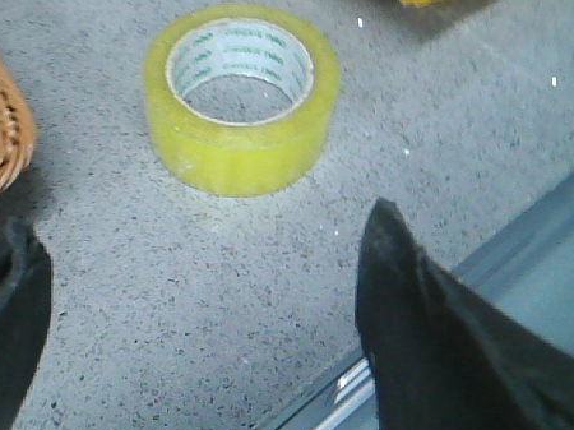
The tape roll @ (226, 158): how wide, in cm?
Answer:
I'd estimate 10.1 cm.
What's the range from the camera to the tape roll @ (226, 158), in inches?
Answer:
It's roughly 12.7 in from the lens.
